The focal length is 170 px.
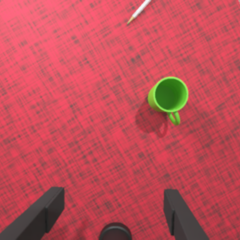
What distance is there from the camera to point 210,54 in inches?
17.44

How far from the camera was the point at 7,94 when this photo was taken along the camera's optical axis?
47.8 centimetres

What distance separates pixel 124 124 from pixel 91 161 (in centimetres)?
13.4

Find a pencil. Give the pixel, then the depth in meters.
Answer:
[139,10], 0.439 meters

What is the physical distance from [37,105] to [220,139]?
1.634 feet

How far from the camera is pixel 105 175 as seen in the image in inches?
18.68

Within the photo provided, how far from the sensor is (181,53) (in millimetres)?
447

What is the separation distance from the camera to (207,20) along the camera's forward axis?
43.9 cm

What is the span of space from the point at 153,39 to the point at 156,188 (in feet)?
1.31

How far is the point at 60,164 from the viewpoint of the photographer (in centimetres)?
48.0

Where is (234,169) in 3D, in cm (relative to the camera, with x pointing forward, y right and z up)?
(45.4, 31.3, -13.6)

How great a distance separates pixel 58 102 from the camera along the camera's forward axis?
1.547 feet

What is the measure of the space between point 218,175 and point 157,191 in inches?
6.74

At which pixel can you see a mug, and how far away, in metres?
[168,97], 0.451 metres

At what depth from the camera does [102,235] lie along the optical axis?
0.46m

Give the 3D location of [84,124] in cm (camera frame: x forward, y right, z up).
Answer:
(47.1, -9.3, -1.3)
